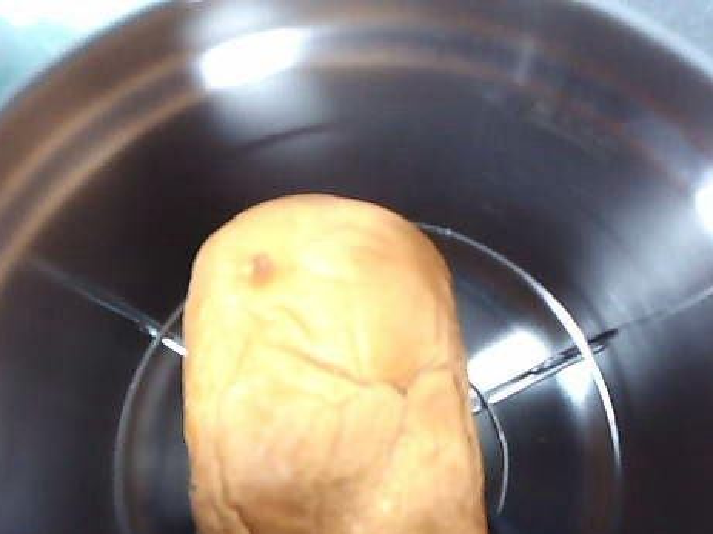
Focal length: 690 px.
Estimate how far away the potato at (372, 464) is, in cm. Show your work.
Actual span ≈ 4.3 cm
Edge pixels: (192, 480), (480, 455)
Span in pixels = √((480 - 192)² + (480 - 455)²) = 289 px
Depth = focal length · actual span / span in pixels = 690 · 4.3 / 289 = 10.3 cm
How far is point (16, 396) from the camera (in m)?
0.13
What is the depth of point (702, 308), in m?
0.13
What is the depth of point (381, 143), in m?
0.14
